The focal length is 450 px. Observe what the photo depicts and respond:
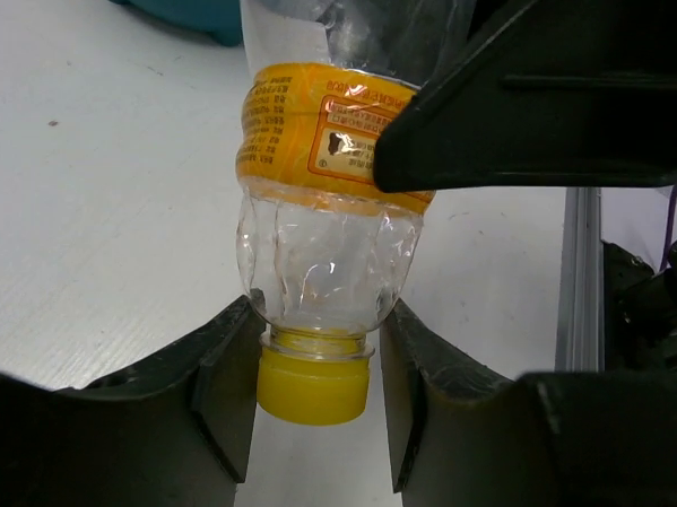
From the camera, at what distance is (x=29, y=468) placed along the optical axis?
0.043 metres

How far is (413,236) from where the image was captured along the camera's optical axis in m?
0.118

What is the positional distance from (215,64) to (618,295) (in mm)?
502

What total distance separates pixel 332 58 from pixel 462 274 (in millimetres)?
355

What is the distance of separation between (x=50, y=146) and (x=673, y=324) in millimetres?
589

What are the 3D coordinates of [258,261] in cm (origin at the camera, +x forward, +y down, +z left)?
(11.3, 0.2, 2.0)

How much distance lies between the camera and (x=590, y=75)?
0.331 ft

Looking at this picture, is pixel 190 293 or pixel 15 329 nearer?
pixel 15 329

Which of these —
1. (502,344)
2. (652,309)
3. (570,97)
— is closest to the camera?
(570,97)

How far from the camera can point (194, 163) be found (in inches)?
14.90

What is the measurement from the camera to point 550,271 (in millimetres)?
486

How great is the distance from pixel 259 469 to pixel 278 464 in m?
0.013

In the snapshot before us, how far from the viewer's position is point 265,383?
115 millimetres

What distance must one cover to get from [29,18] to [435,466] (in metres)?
0.499

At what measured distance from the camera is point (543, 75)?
0.318ft

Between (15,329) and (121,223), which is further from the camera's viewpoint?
(121,223)

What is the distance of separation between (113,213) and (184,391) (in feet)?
0.960

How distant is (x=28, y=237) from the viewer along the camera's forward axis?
0.965ft

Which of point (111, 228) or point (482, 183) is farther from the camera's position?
point (111, 228)

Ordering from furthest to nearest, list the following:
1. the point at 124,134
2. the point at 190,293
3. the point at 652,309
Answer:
the point at 652,309 > the point at 124,134 > the point at 190,293

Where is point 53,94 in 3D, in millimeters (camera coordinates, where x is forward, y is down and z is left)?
(360, -131, 234)

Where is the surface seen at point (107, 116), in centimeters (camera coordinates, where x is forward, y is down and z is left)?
(36.8, -11.4, 19.3)

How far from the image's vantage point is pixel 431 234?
1.455 feet
